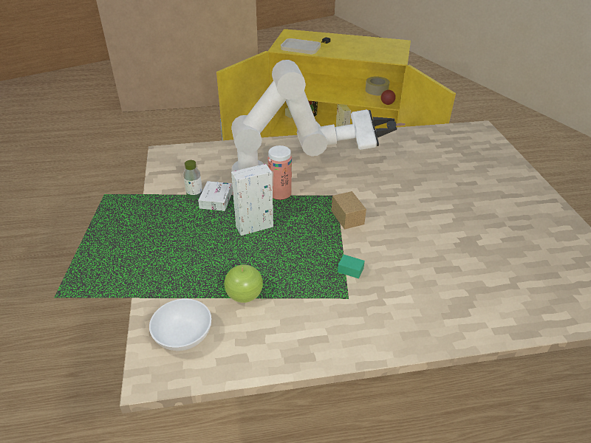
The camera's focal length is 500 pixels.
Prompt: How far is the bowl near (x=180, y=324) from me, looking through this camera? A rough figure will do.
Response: 1.1m

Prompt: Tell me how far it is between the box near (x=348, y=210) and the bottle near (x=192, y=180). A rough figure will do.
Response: 0.4m

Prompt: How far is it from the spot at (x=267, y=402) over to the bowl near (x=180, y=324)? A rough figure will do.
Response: 0.7m

